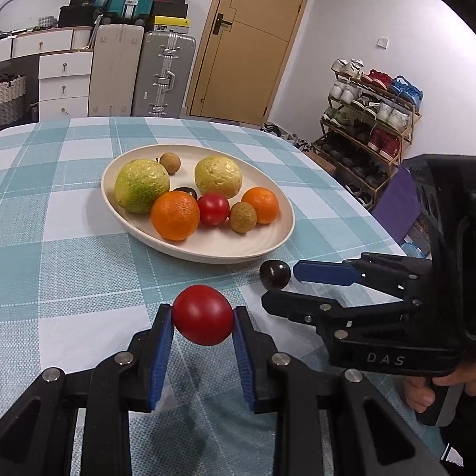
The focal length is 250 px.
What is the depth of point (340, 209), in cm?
34.7
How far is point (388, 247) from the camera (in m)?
0.31
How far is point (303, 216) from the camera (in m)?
0.29
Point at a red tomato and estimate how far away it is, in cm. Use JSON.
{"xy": [201, 312], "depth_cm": 10.8}
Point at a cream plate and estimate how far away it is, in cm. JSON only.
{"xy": [219, 244], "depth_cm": 21.5}
